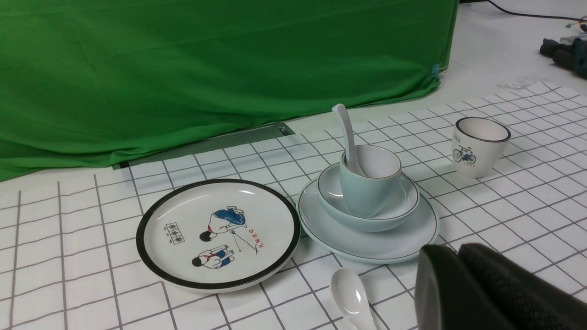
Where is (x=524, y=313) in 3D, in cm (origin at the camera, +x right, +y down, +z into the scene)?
(4.7, 2.9, 8.5)

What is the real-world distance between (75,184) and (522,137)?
740 mm

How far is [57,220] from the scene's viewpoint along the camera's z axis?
1.682ft

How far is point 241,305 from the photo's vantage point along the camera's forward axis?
1.393ft

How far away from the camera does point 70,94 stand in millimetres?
580

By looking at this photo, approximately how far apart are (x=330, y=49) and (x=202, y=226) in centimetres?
41.2

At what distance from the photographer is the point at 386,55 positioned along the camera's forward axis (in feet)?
2.669

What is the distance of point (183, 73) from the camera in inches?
25.11

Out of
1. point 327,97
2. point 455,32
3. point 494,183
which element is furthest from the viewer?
point 455,32

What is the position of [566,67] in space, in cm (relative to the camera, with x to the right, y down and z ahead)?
(68.7, -26.1, 105.2)

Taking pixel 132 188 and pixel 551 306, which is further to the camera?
pixel 132 188

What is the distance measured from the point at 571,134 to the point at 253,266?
0.664 m

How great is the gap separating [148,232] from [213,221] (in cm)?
7.7

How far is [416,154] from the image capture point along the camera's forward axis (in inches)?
27.08

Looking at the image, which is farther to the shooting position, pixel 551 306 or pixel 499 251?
pixel 499 251

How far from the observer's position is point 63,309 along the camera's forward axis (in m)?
0.411

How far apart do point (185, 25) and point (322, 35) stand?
238 mm

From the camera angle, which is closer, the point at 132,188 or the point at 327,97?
the point at 132,188

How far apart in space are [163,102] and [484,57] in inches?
34.24

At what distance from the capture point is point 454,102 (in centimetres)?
86.9

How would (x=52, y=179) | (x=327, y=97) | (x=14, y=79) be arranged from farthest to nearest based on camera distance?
(x=327, y=97) > (x=52, y=179) > (x=14, y=79)

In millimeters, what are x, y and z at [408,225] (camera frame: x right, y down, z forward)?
(144, 70, 523)

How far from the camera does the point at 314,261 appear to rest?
478 millimetres
